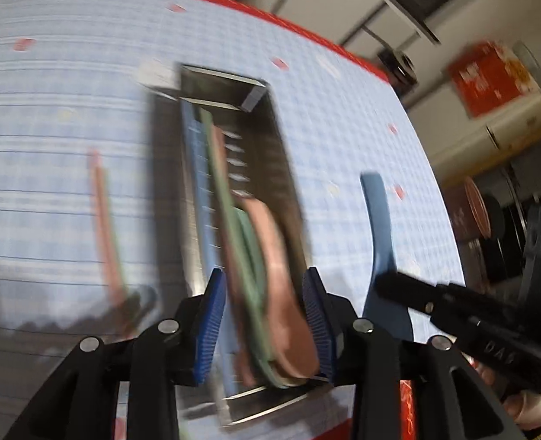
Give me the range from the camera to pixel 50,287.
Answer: Pixel 50,287 sits about 13.0 centimetres away.
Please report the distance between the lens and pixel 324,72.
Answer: That's 41.6 centimetres.
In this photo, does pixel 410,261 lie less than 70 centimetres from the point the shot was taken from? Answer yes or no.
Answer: yes
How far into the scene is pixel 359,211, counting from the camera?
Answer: I'd say 31.9 centimetres.
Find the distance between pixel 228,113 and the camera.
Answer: It's 26.2 centimetres away.
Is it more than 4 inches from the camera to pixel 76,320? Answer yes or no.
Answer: yes
